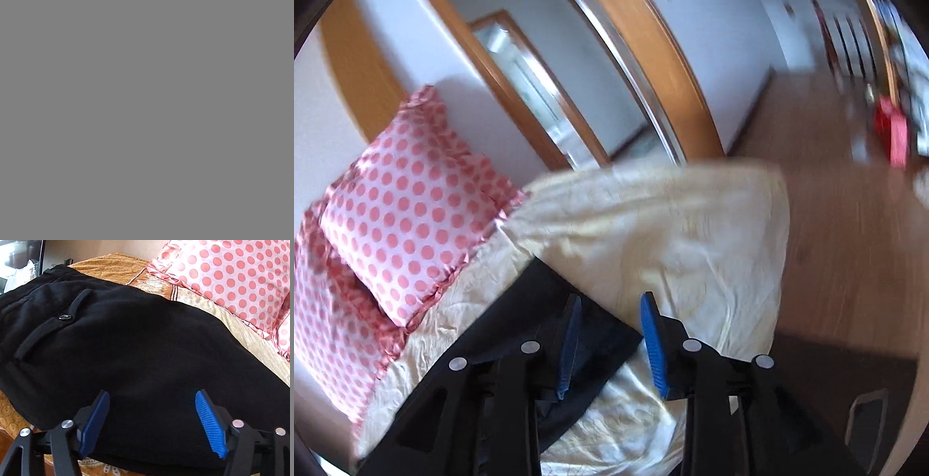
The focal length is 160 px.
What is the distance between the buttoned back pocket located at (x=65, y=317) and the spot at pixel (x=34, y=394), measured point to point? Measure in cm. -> ~8.3 cm
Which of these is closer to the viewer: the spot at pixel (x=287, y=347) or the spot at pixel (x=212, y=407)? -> the spot at pixel (x=212, y=407)
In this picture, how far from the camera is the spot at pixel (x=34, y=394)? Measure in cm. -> ~8.8 cm
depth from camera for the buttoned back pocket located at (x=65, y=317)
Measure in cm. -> ~14.0 cm
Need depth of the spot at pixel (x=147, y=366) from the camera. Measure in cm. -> ~15.2 cm
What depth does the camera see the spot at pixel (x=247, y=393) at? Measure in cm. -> ~18.5 cm
